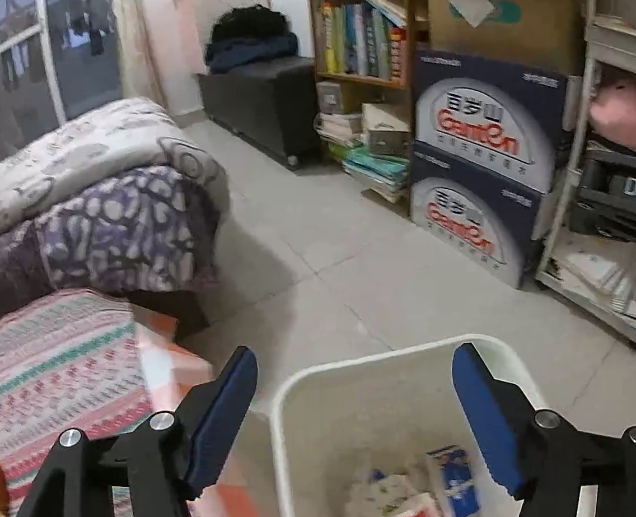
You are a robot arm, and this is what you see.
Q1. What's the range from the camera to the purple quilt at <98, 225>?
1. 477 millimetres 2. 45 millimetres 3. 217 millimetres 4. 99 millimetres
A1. 1. 477 millimetres

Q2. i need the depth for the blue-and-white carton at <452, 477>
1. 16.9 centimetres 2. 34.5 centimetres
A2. 2. 34.5 centimetres

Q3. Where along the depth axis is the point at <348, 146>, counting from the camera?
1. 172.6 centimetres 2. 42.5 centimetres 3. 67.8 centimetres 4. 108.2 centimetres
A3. 4. 108.2 centimetres

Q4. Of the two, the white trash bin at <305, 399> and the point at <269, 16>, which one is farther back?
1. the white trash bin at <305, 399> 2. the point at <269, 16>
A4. 2. the point at <269, 16>

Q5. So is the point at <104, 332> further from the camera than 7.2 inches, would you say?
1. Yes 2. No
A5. 1. Yes

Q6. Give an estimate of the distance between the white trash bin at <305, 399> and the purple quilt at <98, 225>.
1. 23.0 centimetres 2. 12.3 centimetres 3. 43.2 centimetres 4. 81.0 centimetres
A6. 3. 43.2 centimetres

